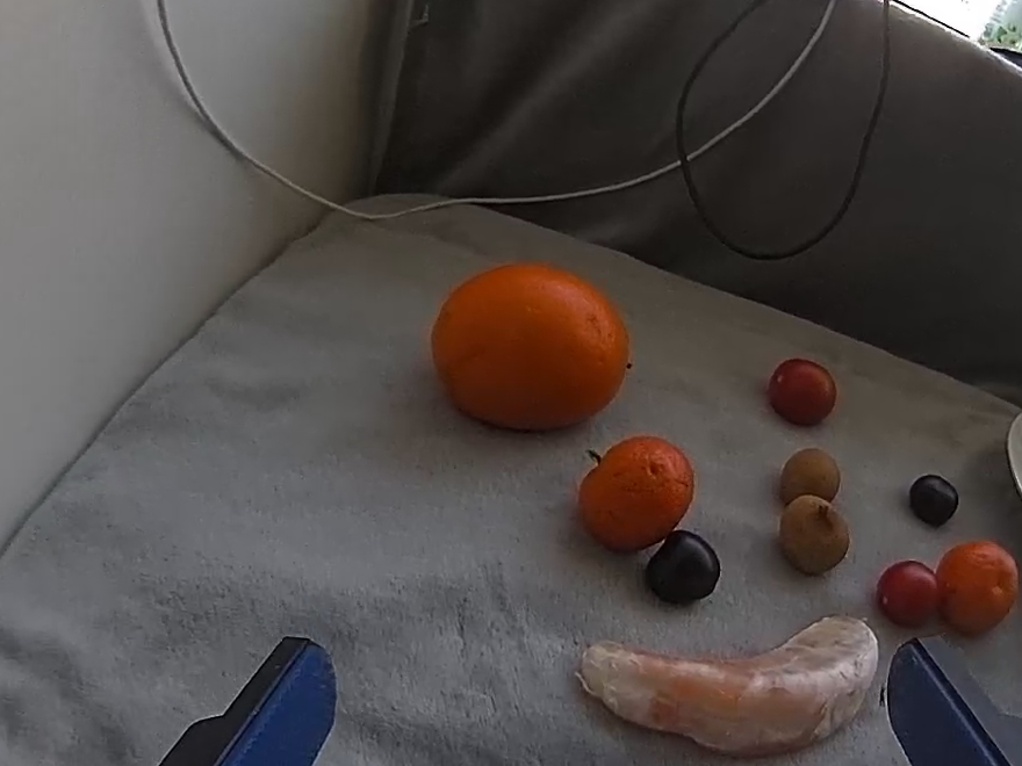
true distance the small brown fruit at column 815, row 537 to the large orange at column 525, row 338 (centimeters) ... 12.9
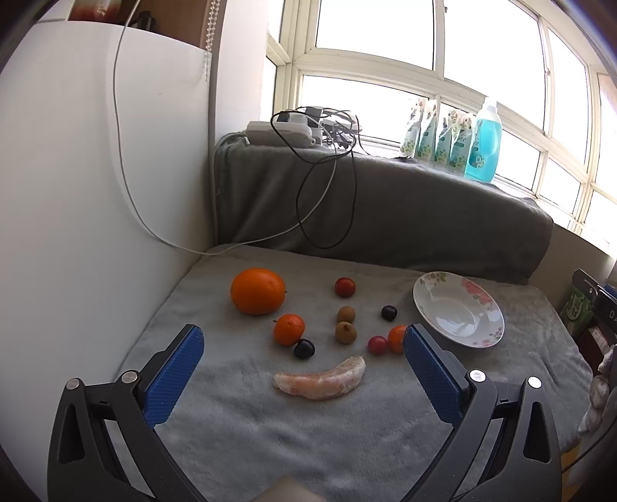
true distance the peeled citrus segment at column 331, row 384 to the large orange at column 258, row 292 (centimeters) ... 14.7
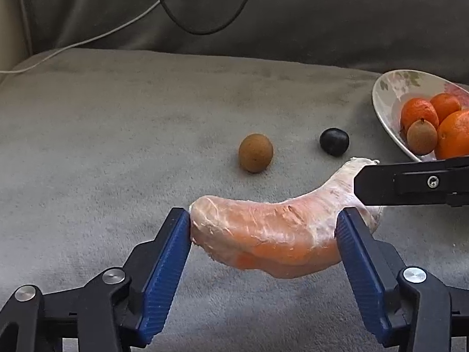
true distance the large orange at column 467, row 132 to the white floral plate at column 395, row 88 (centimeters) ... 10.8
